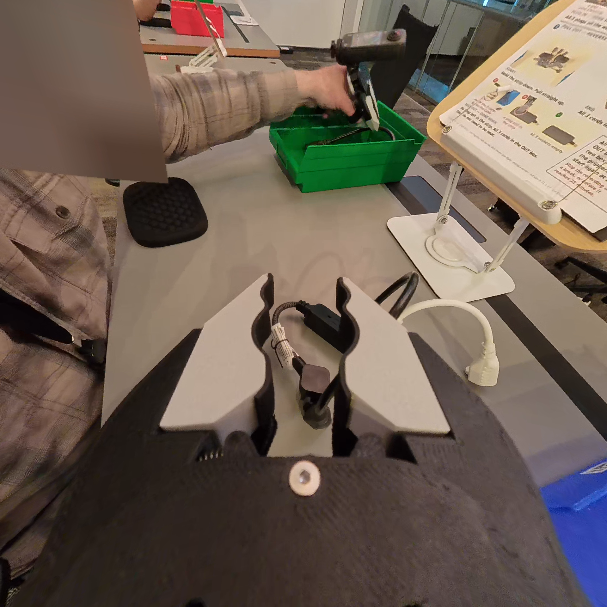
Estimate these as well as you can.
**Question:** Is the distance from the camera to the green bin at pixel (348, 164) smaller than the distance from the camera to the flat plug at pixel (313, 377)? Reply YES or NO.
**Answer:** NO

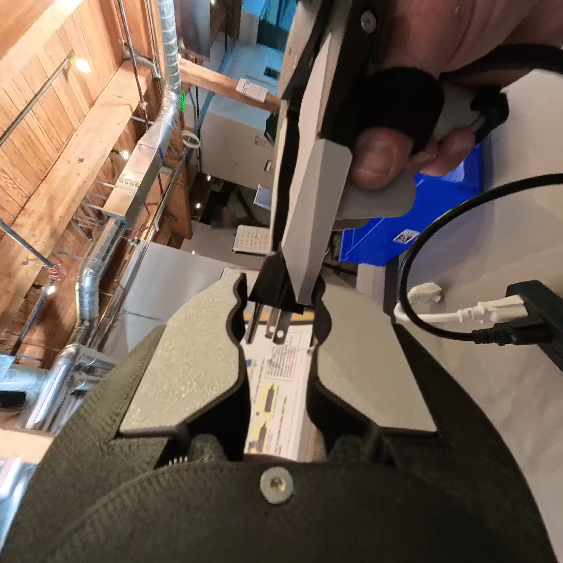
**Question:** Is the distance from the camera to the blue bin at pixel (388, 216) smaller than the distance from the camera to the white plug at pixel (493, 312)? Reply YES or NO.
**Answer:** YES

